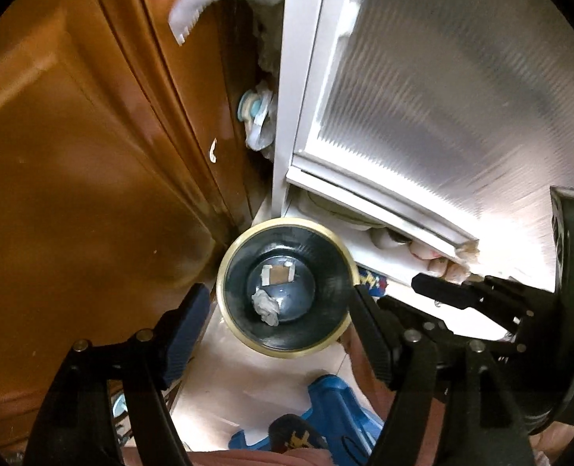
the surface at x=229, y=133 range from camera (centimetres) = 20.6
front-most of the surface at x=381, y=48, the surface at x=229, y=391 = surface at x=381, y=48
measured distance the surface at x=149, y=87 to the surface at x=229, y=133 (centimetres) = 11.9
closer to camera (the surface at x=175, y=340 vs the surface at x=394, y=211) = surface at x=175, y=340
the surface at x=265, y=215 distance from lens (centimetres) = 49.9
